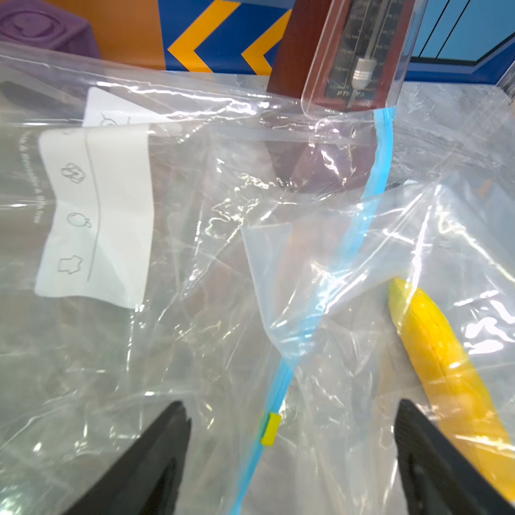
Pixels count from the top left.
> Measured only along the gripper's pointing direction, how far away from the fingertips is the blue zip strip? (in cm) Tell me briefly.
6.4 cm.
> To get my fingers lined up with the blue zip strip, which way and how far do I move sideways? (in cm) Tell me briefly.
Around 0.7 cm left.
